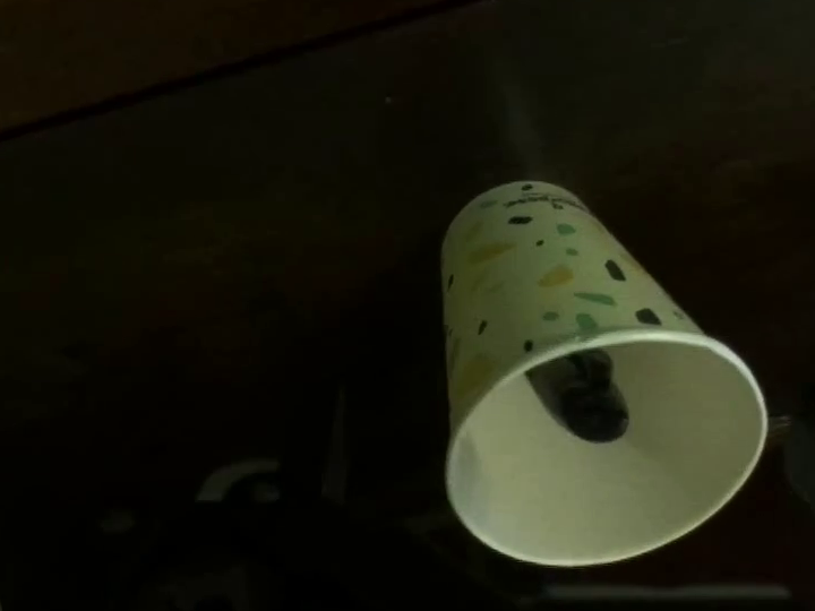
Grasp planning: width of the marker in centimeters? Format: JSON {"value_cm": 1.6}
